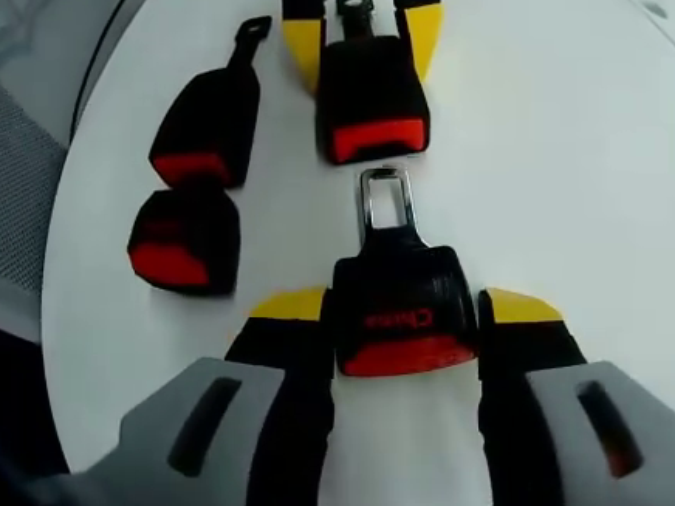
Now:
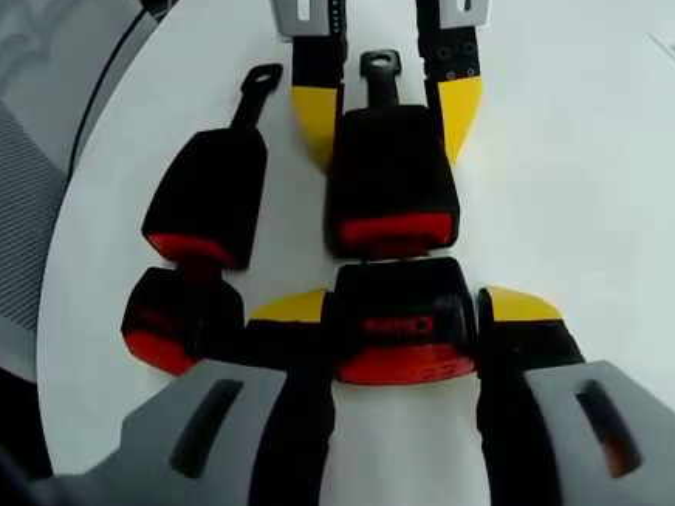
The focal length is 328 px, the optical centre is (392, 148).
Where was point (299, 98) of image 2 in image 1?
[289, 30]
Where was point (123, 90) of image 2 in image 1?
[119, 54]
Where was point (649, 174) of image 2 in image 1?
[613, 105]
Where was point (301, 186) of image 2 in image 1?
[292, 113]
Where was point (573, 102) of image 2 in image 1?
[540, 42]
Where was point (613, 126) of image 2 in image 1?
[578, 63]
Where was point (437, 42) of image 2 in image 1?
out of view
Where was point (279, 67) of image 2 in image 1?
[268, 18]
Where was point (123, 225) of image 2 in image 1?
[126, 167]
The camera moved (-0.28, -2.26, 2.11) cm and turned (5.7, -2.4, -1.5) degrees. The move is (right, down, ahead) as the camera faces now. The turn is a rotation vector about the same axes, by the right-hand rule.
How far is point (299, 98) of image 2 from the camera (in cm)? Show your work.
Match in image 1: (289, 30)
Lens distortion: too large to triangulate
Depth by eye ≈ 14.2 cm
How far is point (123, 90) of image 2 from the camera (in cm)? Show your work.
Match in image 1: (119, 54)
Lens distortion: too large to triangulate
Depth by eye ≈ 24.5 cm
